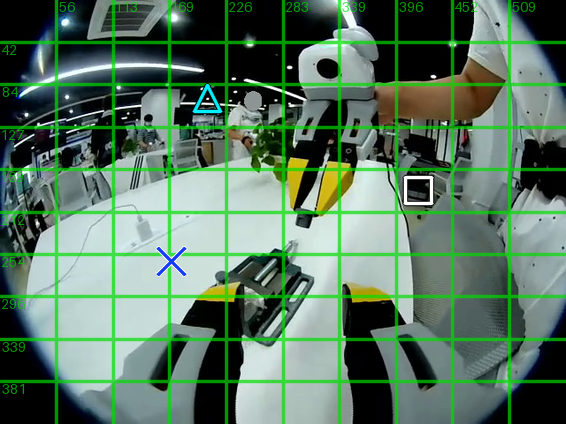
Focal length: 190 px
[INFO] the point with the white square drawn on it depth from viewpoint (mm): 2507
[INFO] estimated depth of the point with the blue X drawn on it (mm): 320
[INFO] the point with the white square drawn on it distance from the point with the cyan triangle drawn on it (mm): 6455
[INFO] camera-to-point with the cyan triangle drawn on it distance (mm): 5094
